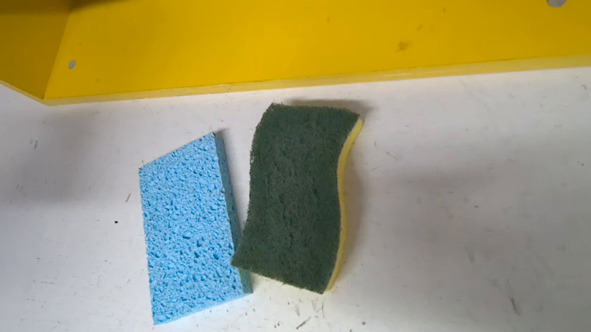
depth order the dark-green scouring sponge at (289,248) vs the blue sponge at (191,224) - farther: blue sponge
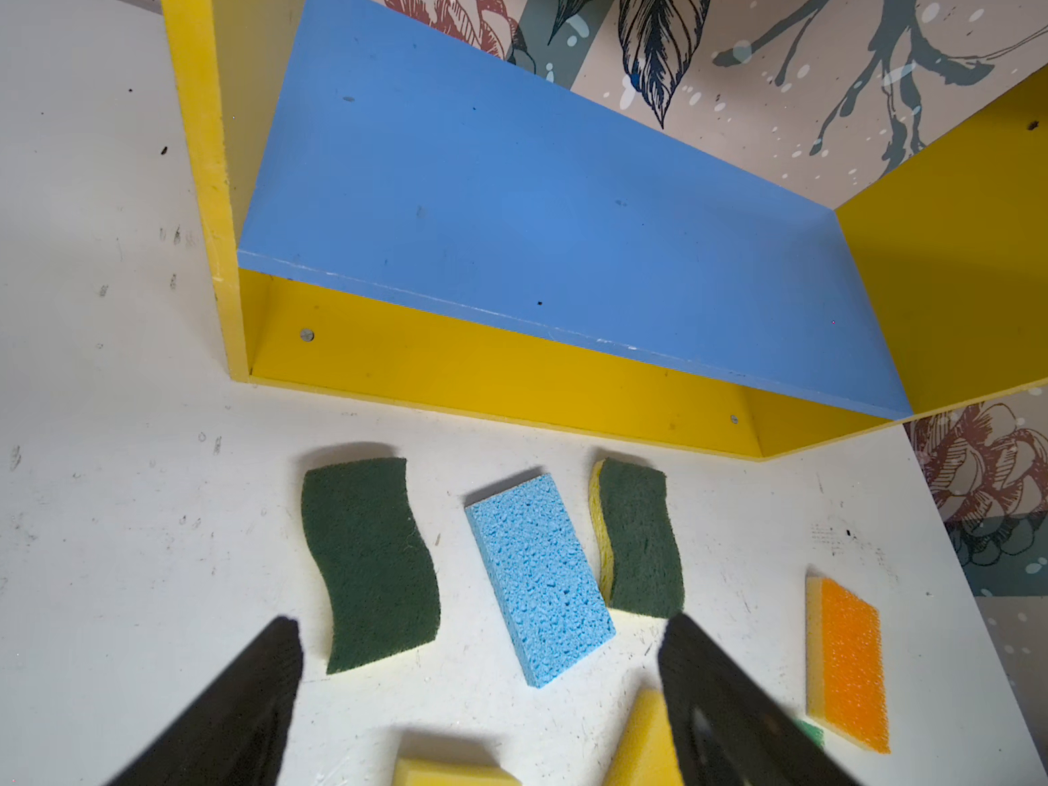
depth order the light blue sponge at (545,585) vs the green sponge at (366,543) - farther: light blue sponge
